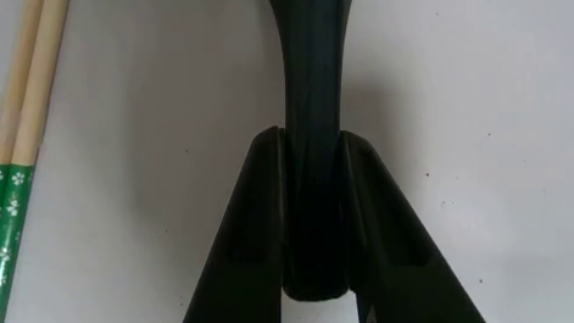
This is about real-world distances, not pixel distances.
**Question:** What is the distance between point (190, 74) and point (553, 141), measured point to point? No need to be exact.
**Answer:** Straight line: 15 cm.

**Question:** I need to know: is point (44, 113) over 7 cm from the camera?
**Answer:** Yes

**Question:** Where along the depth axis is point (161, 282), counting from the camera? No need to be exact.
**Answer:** Depth: 16 cm.

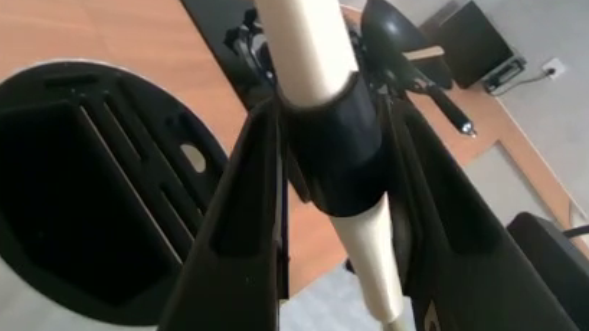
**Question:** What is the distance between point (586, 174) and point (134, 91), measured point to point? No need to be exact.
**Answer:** Straight line: 174 cm.

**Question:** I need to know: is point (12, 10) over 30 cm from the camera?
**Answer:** Yes

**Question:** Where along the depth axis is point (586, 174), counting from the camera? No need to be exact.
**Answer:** Depth: 161 cm.

